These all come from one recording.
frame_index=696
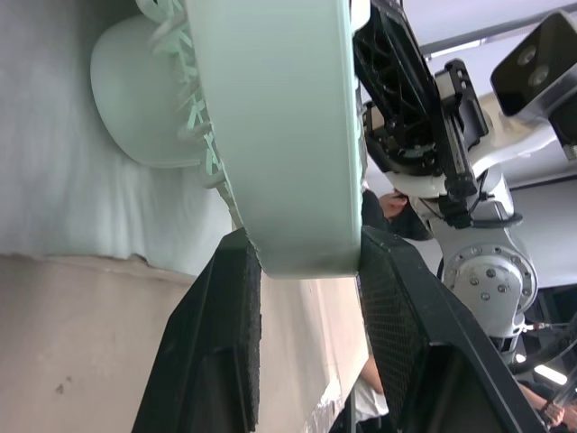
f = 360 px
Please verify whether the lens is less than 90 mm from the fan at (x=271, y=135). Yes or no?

Yes

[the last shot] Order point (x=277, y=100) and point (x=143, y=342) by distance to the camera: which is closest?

Point (x=277, y=100)

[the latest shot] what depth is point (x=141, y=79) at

101 mm

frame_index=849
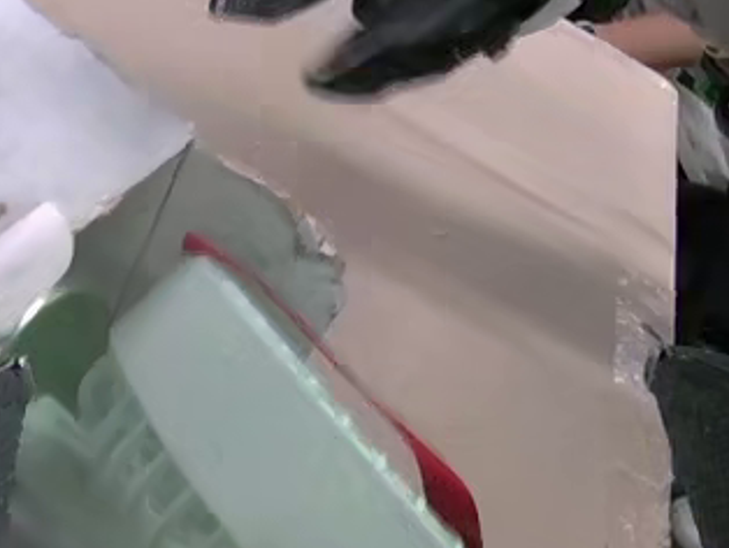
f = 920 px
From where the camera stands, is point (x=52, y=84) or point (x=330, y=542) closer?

Point (x=330, y=542)

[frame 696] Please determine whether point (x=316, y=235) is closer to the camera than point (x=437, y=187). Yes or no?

Yes

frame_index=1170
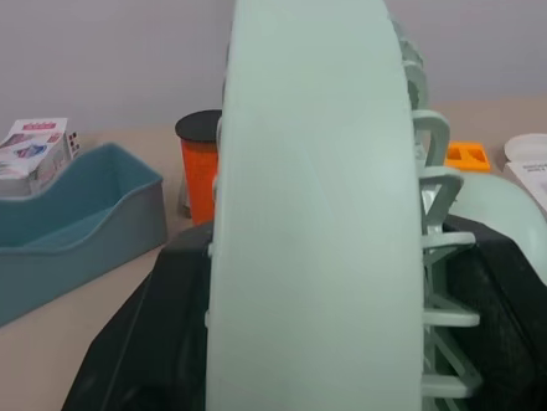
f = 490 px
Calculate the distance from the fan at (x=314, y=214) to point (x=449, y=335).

30 mm

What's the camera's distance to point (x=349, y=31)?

67 mm

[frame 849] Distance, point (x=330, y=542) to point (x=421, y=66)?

131 mm

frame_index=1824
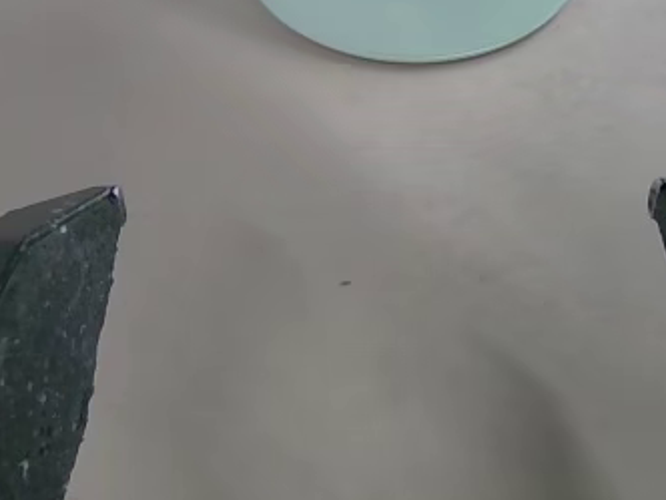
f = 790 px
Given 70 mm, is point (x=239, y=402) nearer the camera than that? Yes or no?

No

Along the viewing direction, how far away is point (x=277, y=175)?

144 mm

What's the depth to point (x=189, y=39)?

166 mm

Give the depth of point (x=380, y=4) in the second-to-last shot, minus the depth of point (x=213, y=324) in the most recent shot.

-51 mm

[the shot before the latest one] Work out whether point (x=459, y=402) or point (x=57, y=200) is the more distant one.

Point (x=57, y=200)

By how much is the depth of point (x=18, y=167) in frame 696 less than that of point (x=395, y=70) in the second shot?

142 mm

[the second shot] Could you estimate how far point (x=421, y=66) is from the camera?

220 mm

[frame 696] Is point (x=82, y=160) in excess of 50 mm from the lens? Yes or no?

Yes

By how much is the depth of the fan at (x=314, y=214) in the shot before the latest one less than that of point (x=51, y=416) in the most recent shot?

20 mm

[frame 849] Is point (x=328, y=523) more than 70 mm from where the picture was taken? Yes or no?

Yes

